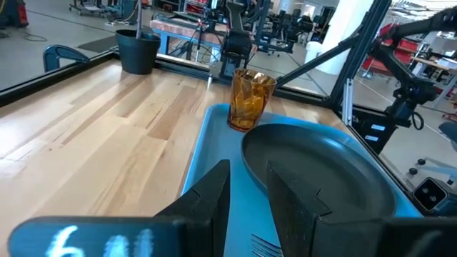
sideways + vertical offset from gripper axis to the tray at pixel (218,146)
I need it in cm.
3.3 cm left and 11.8 cm down
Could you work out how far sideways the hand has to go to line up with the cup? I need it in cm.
3.3 cm right
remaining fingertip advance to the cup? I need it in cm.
35.4 cm
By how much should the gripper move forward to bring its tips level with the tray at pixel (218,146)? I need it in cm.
29.4 cm
